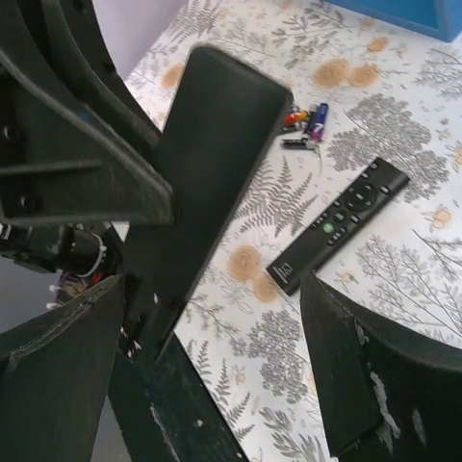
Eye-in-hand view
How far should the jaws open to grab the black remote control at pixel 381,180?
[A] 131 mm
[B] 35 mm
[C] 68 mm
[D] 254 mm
[B] 35 mm
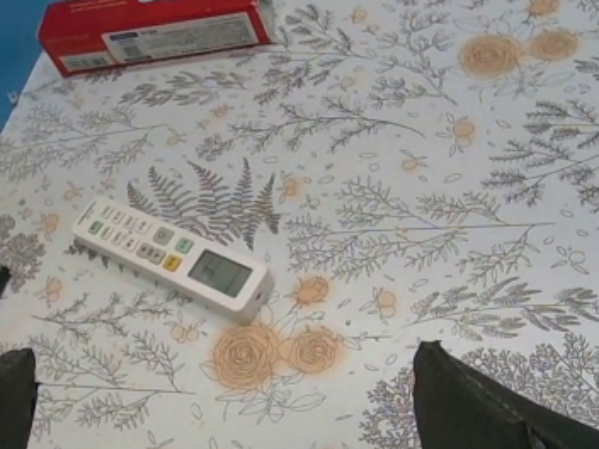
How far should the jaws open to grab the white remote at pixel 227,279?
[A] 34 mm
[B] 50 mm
[A] 34 mm
